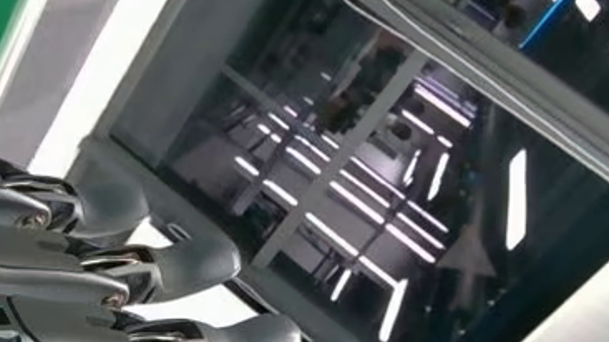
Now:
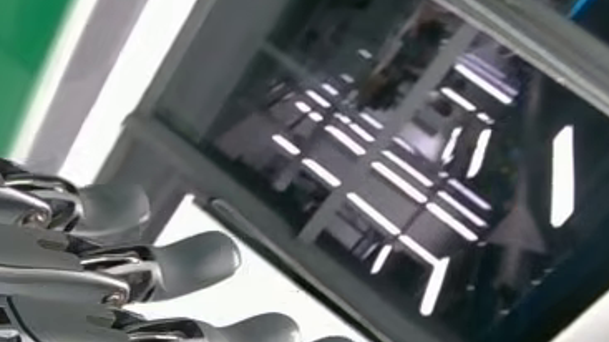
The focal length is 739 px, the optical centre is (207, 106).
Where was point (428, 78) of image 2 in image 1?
[382, 102]
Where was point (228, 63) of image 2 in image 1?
[184, 87]
